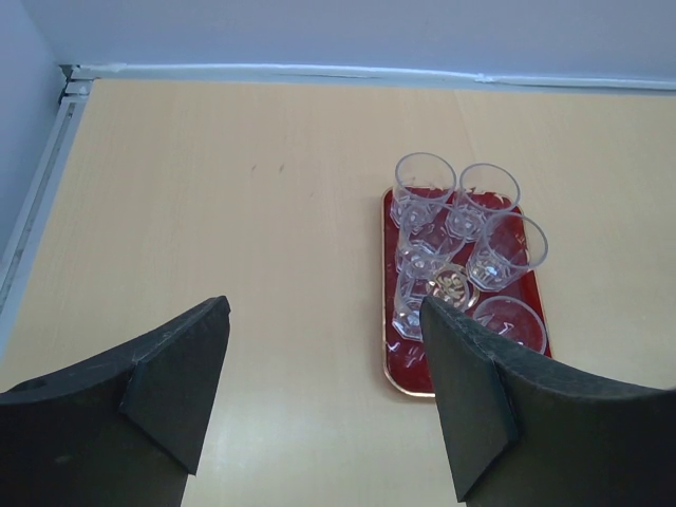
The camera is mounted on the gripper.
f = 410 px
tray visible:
YES.
